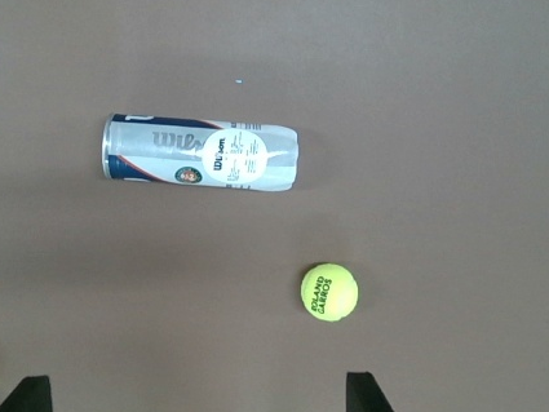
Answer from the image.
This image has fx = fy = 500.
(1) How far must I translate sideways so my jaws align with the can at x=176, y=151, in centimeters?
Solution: left 4.6
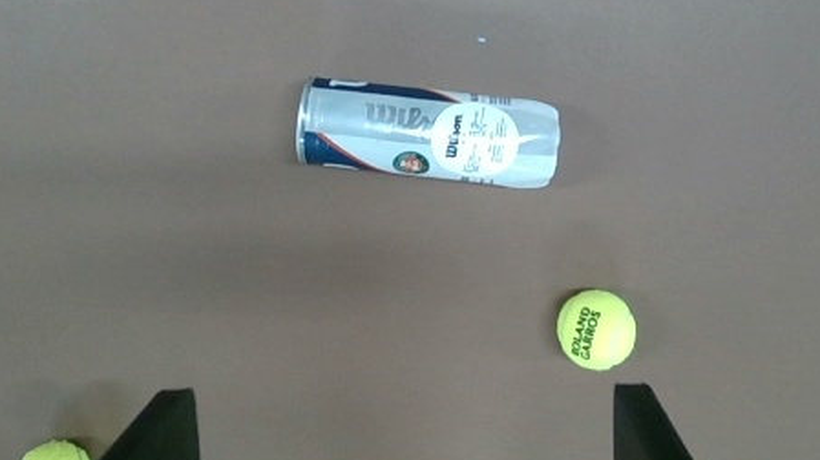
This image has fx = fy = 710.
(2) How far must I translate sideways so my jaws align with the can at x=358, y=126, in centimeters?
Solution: left 6.1
